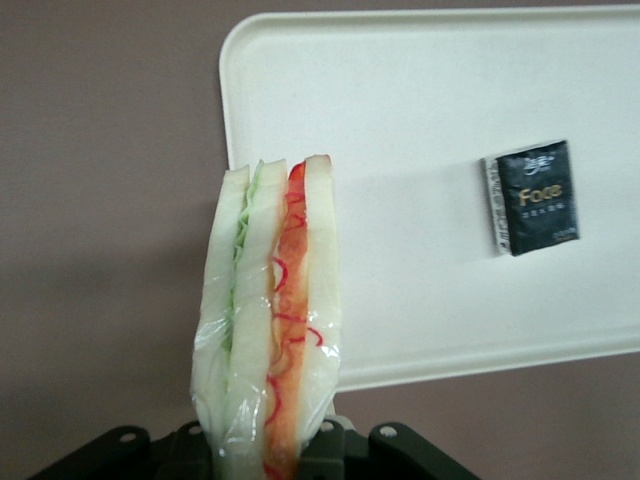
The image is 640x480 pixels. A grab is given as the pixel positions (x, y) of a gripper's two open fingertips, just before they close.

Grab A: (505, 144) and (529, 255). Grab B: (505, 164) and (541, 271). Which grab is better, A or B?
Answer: A

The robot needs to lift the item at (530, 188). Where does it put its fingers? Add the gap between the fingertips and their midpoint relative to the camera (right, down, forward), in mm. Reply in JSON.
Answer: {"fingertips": [[506, 143], [546, 250]], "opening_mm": 90, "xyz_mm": [158, -36, 298]}

